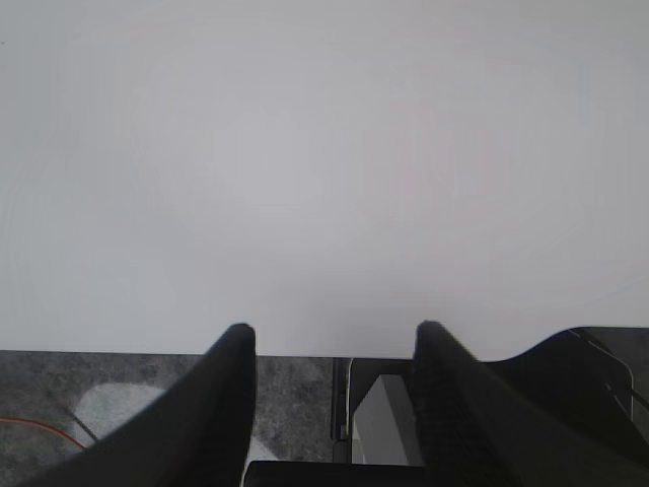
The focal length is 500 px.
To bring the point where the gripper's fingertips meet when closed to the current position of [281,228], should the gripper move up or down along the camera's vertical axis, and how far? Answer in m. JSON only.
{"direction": "up", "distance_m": 0.034}

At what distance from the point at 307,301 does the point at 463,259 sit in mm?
105

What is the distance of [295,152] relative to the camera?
0.324 m

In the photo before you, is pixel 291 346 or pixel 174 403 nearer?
pixel 174 403

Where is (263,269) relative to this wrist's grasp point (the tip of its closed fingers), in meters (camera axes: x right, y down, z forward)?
(-0.043, -0.008, 0.203)

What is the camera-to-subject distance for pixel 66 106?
32.5 cm

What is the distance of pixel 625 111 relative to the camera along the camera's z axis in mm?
326

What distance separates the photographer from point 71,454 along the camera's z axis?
3.601ft

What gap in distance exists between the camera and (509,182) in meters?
0.324

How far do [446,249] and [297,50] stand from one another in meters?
0.161

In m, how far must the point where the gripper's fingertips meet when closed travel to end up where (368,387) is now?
0.872

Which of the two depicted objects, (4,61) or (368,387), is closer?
(4,61)

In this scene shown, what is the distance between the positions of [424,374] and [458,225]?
0.746ft

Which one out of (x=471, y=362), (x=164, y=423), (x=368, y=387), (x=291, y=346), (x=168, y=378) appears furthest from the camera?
(x=168, y=378)

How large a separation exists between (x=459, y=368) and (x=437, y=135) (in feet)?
0.820

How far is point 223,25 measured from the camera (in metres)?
0.325

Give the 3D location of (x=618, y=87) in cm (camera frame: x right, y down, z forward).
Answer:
(19.0, -9.0, 32.6)

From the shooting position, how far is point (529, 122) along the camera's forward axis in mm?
324

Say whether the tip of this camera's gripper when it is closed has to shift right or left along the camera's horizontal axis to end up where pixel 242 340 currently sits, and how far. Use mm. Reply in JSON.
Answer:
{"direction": "left", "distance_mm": 20}

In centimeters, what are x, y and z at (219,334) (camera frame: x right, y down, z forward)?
(-6.8, 6.9, 32.3)

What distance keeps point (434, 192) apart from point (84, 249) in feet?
0.750

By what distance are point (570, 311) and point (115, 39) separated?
13.44 inches

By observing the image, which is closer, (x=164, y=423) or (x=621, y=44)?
(x=164, y=423)

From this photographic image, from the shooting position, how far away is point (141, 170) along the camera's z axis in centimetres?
32.4

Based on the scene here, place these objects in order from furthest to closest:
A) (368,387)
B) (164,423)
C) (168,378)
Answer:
(168,378) → (368,387) → (164,423)

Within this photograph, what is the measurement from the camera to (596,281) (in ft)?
1.060

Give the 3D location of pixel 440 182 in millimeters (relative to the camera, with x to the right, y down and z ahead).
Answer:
(75, -29, 324)
